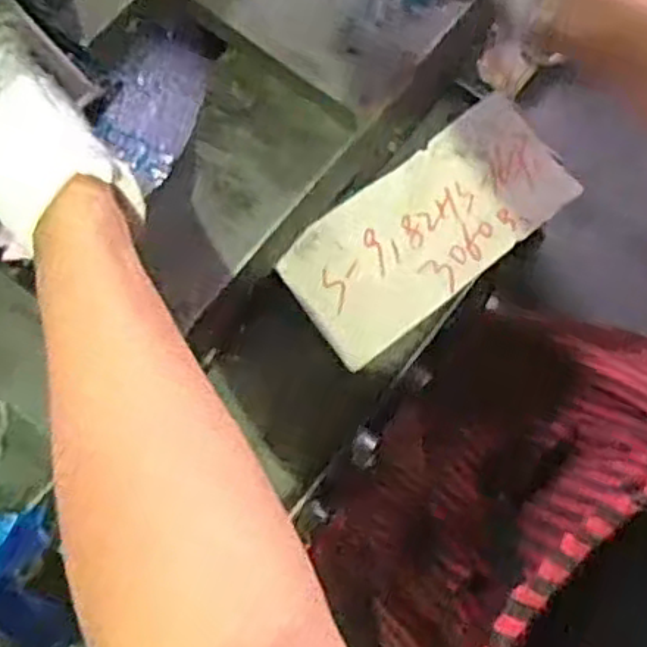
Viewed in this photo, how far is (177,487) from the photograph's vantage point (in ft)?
1.012

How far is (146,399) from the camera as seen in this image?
32.7 cm

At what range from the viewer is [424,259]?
56.9 centimetres

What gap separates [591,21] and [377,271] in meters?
0.237

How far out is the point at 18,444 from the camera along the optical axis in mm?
460

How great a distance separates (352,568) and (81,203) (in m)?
0.410

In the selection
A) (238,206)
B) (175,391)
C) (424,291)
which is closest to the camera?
(175,391)

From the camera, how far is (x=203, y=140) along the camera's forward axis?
0.499 meters

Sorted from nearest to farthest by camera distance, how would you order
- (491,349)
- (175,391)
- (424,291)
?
1. (175,391)
2. (424,291)
3. (491,349)

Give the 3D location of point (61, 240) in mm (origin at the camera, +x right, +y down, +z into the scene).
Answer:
(-103, -34, 351)

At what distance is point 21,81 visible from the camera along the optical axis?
1.189 feet

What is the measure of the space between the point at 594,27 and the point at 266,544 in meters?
0.267

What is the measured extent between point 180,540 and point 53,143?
17.2cm

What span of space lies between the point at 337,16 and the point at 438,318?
20.4 centimetres

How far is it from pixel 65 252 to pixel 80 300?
23 millimetres

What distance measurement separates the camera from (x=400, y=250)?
572 millimetres

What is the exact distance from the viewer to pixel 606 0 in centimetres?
36.8

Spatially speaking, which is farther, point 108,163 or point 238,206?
point 238,206

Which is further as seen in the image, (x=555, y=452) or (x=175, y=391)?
(x=555, y=452)

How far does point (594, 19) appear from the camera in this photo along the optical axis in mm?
372

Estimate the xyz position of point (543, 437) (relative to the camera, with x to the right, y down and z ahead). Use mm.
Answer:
(141, 71, 529)

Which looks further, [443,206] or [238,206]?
[443,206]

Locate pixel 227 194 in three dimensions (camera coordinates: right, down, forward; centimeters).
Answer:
(-5.3, -7.4, 48.8)
